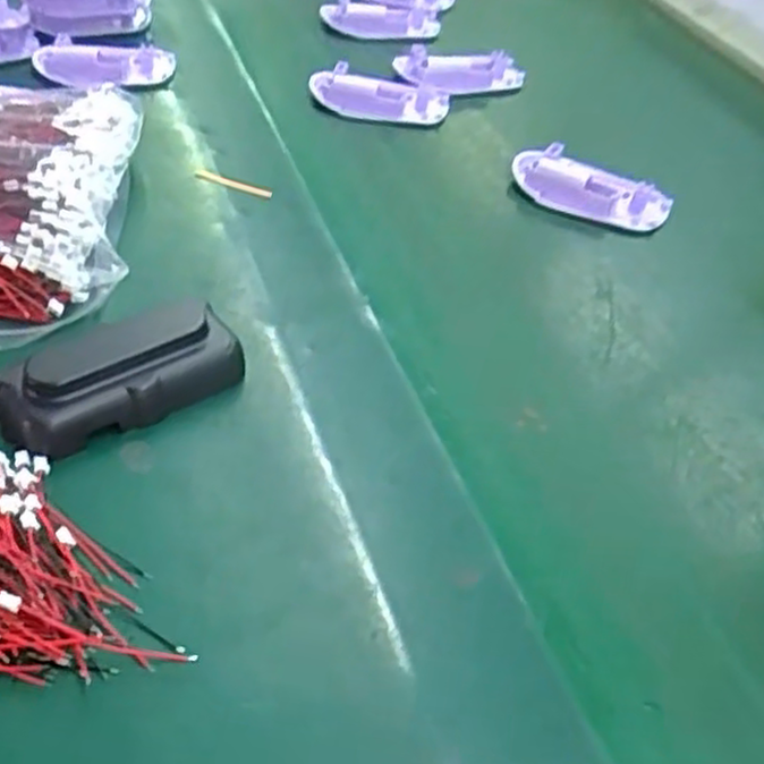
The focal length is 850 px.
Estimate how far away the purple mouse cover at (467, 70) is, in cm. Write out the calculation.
Opposite edges: (392, 67), (525, 77)
True size ~ 10.0 cm
Size in the image = sqrt((525 - 392)**2 + (77 - 67)**2) = 133 px
Distance from the camera = focal length * true size / size in the image = 850 * 10.0 / 133 = 63.9 cm
